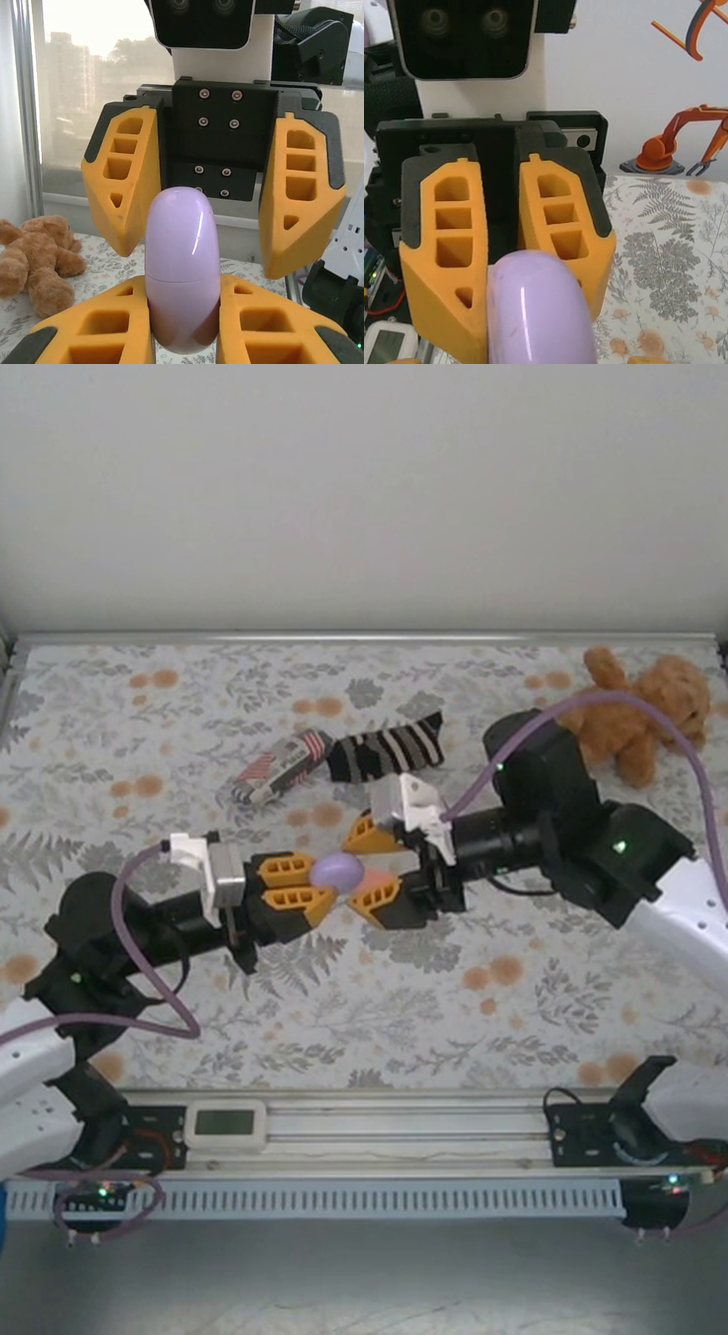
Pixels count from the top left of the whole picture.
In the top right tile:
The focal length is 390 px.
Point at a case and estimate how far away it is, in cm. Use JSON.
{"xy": [539, 355], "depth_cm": 8.1}
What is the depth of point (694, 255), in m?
0.554
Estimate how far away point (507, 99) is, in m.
0.158
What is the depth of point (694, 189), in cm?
65.8
